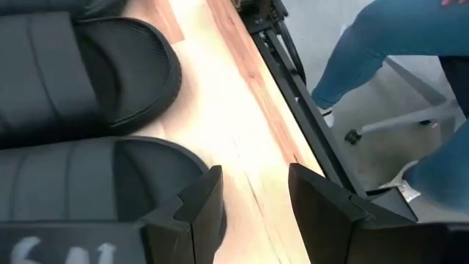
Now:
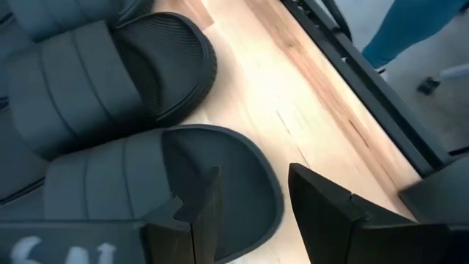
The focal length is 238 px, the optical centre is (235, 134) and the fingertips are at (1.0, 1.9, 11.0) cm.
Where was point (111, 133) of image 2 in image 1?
[55, 134]
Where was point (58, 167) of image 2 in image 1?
out of view
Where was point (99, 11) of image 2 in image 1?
[63, 0]
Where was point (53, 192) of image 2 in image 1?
out of view
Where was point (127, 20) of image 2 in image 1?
[93, 16]
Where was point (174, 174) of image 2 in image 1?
[121, 186]
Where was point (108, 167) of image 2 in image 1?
[49, 171]
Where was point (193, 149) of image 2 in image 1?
[146, 162]
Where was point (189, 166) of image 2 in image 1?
[138, 179]
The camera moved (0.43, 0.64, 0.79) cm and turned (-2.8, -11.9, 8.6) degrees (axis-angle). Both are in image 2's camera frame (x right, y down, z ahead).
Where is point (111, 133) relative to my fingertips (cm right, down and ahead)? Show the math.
Same point in image 1: (55, 134)
Lens distortion: small, but the point shifts too little to triangulate reliably
Depth ≈ 16.0 cm
Right of the camera = (x - centre x) × depth / focal length = (111 - 235) × 16.0 / 238 = -8.3 cm
Down from the camera = (y - centre y) × depth / focal length = (133 - 134) × 16.0 / 238 = -0.1 cm
From the fingertips = (right, down, depth) - fingertips = (-8.3, -0.1, 16.0) - (1.0, 1.9, 11.0) = (-9.3, -2.0, 5.0) cm
Between the fingers? no
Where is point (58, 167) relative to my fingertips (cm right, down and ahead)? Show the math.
Same point in image 1: out of view, so can't triangulate
Depth ≈ 13.6 cm
Right of the camera = (x - centre x) × depth / focal length = (58 - 235) × 13.6 / 238 = -10.1 cm
Down from the camera = (y - centre y) × depth / focal length = (167 - 134) × 13.6 / 238 = 1.9 cm
From the fingertips = (right, down, depth) - fingertips = (-10.1, 1.9, 13.6) - (1.0, 1.9, 11.0) = (-11.1, 0.0, 2.6) cm
Between the fingers? no
